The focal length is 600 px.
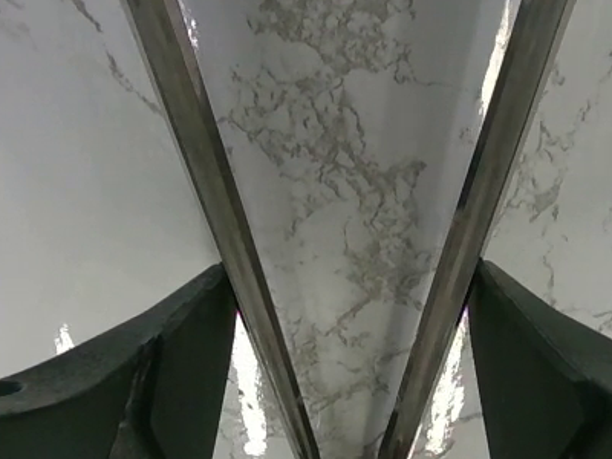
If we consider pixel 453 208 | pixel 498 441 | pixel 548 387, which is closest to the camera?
pixel 548 387

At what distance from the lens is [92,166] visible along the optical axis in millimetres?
148

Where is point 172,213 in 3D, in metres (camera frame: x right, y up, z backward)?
(-0.034, 0.004, -0.155)

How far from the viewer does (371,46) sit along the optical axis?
0.418 feet

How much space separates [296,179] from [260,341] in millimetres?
50

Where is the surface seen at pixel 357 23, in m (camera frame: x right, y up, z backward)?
(0.011, 0.044, -0.125)

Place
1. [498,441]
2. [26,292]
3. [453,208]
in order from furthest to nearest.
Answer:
[26,292]
[453,208]
[498,441]

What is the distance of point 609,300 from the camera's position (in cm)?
16.5

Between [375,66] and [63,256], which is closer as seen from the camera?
[375,66]

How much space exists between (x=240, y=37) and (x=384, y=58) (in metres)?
0.031

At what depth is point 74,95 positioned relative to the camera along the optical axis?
0.138 meters

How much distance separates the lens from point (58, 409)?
0.225 feet

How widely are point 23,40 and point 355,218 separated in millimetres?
85

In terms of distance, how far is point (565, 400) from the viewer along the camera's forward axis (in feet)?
0.263

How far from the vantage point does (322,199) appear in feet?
0.493

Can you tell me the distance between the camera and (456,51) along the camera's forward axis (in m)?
0.126

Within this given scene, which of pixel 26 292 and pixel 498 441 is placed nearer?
pixel 498 441

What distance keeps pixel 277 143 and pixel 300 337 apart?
0.063 metres

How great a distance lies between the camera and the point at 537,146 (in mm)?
138

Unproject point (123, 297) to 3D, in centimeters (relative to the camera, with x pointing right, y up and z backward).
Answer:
(-5.0, -1.9, -17.2)

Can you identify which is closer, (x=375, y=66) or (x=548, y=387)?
(x=548, y=387)

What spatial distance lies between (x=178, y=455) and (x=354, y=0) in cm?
9.3

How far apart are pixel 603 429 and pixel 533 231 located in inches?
3.60
